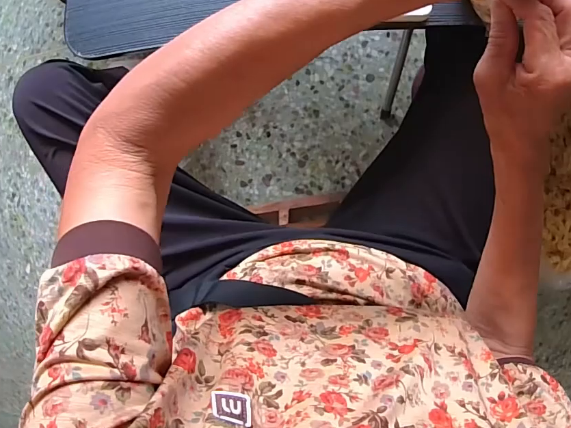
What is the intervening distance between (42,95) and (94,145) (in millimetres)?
278

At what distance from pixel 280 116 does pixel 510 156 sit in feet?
2.166

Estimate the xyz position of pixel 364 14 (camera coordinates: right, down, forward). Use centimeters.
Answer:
(4.0, -10.4, 19.9)

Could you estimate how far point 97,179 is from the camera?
22.3 cm

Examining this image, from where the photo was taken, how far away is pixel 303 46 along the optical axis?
21.5 centimetres

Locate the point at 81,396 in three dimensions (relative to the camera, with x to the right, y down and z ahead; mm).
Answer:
(-91, 83, 158)

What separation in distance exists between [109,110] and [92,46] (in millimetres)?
218

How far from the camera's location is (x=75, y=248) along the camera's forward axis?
193 mm

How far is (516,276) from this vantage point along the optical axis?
1.056 feet

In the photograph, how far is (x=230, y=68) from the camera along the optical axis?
218 millimetres

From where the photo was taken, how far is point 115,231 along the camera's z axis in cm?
20.3

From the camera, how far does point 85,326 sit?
17.7 centimetres

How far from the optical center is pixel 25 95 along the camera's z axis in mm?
431

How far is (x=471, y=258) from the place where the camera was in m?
0.409

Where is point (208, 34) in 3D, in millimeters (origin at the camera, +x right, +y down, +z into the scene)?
(-45, -98, 216)

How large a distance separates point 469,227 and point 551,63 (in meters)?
0.224
